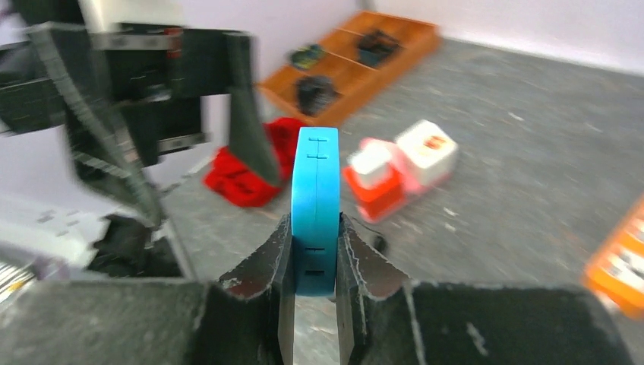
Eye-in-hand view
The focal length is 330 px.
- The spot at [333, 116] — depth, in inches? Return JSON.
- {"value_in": 25.3}
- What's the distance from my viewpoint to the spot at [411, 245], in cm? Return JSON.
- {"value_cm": 44.4}
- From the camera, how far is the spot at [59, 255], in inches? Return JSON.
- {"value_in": 16.9}
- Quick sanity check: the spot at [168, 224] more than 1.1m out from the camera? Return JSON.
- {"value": false}
